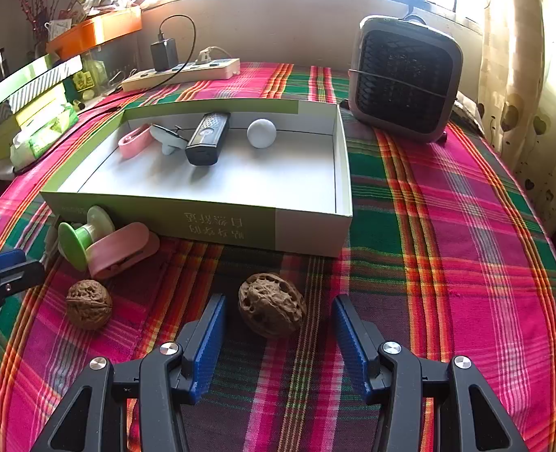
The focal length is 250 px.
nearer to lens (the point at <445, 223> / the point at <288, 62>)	the point at <445, 223>
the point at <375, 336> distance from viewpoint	8.2 centimeters
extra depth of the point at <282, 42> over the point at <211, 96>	15.9 centimeters
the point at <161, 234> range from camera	15.0 centimeters
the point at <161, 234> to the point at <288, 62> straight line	53.9 centimeters
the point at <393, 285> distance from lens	13.0 centimeters
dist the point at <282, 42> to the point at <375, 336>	60.8 centimeters
